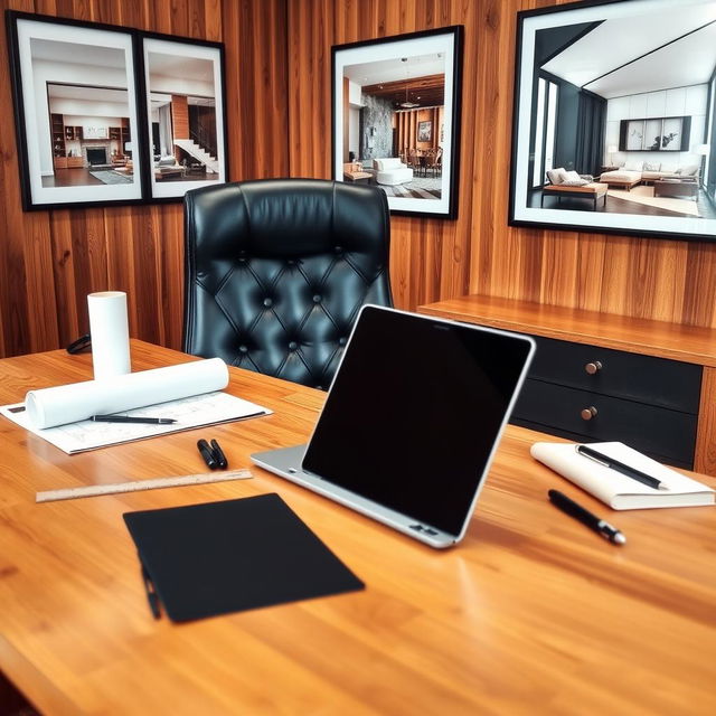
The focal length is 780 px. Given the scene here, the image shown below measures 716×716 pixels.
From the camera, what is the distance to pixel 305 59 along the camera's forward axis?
13.0ft

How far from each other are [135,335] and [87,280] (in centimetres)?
35

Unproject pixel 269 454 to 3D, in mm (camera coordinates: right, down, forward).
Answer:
(-149, 162, 1310)

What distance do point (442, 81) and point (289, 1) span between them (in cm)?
110

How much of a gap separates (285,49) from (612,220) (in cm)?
203

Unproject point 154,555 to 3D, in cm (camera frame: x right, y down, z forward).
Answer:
(-25, 24, 96)

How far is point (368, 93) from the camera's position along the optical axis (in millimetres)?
3729

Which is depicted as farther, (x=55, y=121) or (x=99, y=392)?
(x=55, y=121)

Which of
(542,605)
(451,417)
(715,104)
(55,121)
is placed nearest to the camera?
(542,605)

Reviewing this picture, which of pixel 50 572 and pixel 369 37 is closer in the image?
pixel 50 572

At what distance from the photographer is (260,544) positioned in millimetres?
991

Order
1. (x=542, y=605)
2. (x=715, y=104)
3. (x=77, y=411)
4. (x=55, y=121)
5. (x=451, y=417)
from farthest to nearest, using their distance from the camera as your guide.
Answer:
(x=55, y=121) > (x=715, y=104) > (x=77, y=411) > (x=451, y=417) > (x=542, y=605)

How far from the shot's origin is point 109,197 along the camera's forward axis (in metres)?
3.39

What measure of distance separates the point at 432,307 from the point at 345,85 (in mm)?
1374

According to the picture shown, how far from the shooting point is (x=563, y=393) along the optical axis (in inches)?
107

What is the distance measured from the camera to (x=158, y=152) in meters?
3.56

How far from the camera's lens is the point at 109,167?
337cm

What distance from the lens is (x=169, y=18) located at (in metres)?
3.52

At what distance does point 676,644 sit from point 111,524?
0.71 metres

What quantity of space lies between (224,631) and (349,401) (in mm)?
456

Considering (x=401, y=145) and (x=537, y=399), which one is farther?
(x=401, y=145)

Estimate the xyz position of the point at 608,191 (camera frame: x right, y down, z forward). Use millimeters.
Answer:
(938, -624, 2938)

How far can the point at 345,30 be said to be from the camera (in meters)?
3.76
